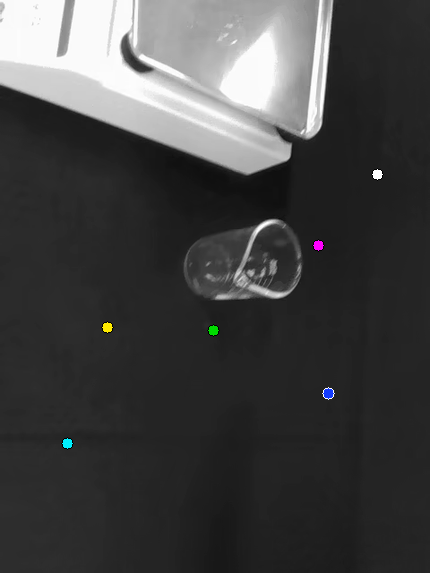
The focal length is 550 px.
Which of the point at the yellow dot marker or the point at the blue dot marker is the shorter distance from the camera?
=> the point at the yellow dot marker
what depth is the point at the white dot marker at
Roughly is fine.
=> 57 cm
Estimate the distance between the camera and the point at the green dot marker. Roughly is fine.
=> 43 cm
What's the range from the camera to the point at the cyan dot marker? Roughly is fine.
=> 36 cm
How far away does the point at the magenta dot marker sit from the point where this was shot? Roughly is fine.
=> 51 cm
